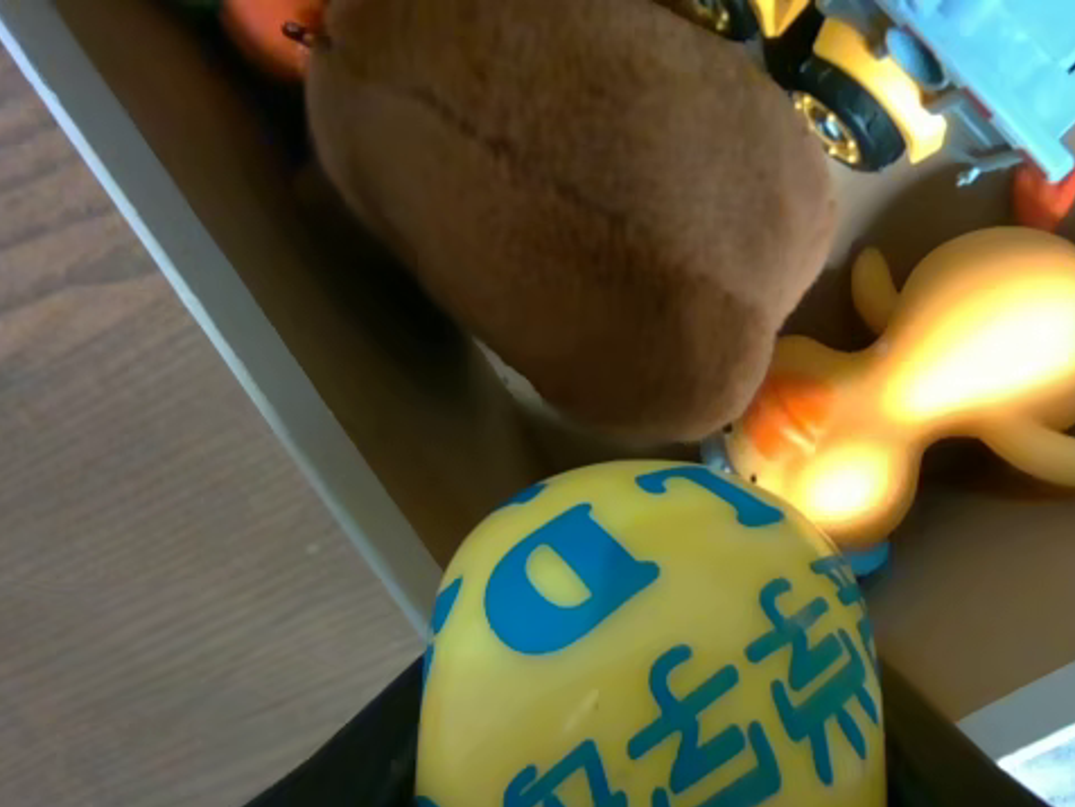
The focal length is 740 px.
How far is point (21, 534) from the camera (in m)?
0.216
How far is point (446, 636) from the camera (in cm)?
6.9
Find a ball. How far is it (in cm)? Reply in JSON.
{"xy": [651, 681], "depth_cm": 6.0}
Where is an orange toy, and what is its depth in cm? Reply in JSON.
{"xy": [992, 362], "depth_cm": 15.0}
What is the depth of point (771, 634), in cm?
6.3
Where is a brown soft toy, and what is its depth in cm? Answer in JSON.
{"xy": [567, 148], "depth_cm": 10.8}
